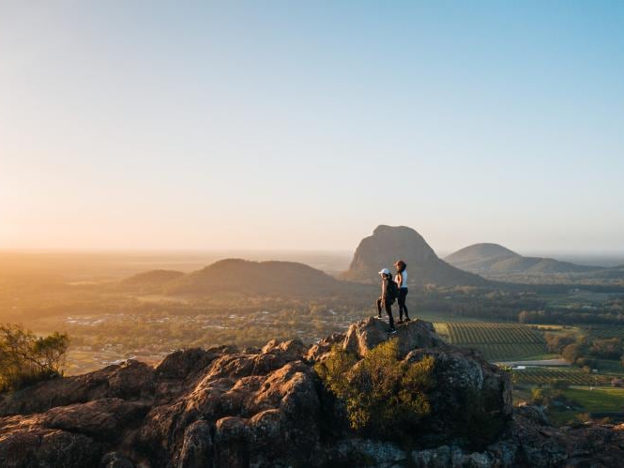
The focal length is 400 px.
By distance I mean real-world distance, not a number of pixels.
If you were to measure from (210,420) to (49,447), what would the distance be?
9.07 m

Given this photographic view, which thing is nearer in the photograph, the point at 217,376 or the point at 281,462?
the point at 281,462

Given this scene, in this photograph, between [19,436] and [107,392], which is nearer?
[19,436]

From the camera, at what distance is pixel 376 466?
23308mm

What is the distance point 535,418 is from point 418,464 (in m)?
15.0

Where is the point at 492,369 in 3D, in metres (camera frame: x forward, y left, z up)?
(28.42, -12.63, -9.60)

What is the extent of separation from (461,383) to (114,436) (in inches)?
857

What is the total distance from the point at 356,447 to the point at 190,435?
381 inches

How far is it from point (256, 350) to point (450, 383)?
18867 millimetres

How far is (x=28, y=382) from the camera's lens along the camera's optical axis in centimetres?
3223

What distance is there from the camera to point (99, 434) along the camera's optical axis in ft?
79.4

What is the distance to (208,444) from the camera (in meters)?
22.5

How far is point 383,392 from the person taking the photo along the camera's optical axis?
2491 centimetres

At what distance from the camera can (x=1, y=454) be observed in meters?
22.1

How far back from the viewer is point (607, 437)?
27137mm

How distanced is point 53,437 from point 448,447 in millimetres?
23160

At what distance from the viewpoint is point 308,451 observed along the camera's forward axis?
23.3m

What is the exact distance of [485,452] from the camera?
2397cm

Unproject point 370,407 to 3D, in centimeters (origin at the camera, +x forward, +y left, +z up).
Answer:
(2452, -354, -1067)

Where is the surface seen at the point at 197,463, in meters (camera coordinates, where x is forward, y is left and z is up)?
(22.09, 6.33, -12.81)

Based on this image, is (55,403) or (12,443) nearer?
(12,443)
